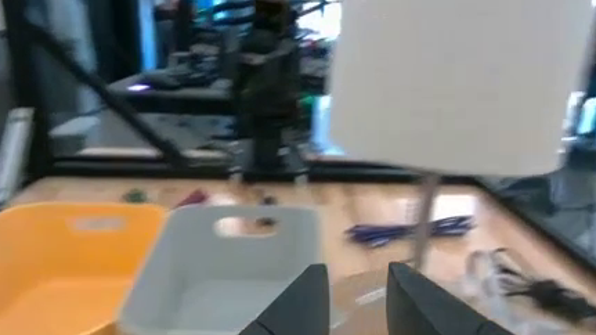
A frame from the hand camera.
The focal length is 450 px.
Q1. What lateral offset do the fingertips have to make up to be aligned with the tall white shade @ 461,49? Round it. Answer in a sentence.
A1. The lateral offset of the tall white shade @ 461,49 from the gripper fingertips is 0.06 meters right.

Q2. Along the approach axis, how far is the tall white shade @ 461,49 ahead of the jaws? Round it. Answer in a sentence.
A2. Along the tool axis, the tall white shade @ 461,49 sits beyond the tool tip by 0.15 meters.

